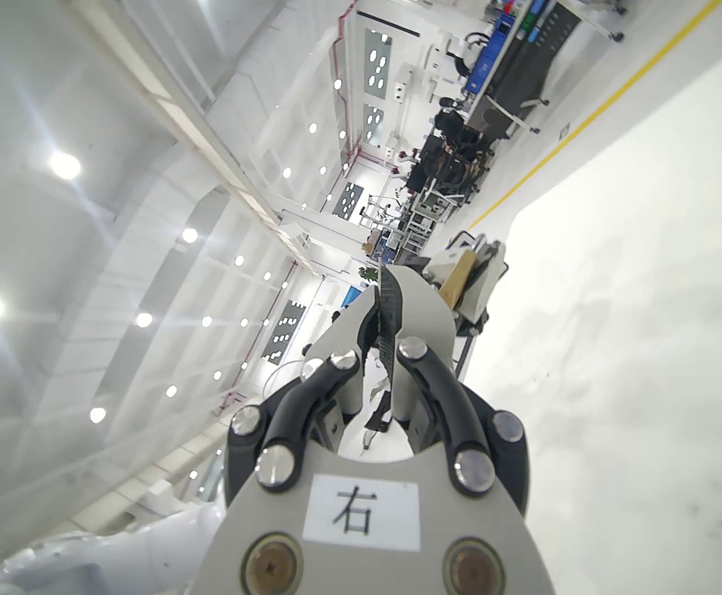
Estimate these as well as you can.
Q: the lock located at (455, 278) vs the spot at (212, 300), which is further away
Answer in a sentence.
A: Seen from the camera, of the lock located at (455, 278) and the spot at (212, 300) the further one is the spot at (212, 300).
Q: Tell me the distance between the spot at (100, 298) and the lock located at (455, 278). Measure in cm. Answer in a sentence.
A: distance from the spot at (100, 298) to the lock located at (455, 278) is roughly 402.9 centimeters
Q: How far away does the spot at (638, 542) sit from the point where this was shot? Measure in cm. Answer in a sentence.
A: The camera is separated from the spot at (638, 542) by 16.3 centimeters.
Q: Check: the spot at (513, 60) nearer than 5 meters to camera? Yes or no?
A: yes
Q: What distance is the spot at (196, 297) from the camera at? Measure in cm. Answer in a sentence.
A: The depth of the spot at (196, 297) is 433.9 centimeters.
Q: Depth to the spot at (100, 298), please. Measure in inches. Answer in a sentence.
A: The spot at (100, 298) appears at a camera distance of 110.7 inches.
